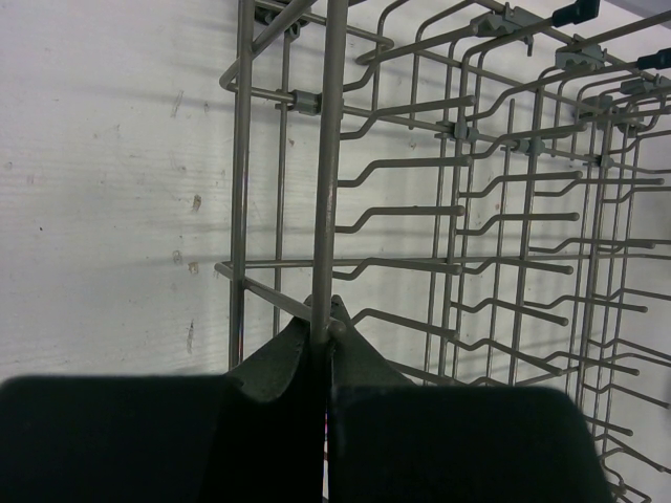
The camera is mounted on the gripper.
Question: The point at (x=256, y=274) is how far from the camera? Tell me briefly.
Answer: Maybe 24.3 cm.

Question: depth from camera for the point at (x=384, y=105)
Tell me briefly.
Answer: About 27.9 cm.

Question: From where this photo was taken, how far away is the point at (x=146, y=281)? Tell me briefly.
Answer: 21.2 cm, roughly.

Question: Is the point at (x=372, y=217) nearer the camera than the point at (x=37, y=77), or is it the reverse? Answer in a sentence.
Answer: It looks like the point at (x=37, y=77) is nearer.

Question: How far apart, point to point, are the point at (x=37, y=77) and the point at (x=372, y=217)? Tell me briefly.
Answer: Close to 19.4 cm.

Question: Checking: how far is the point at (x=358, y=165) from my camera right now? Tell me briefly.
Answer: 27.1 cm or so.

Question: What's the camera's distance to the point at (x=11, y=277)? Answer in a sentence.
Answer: The depth is 18.6 cm.

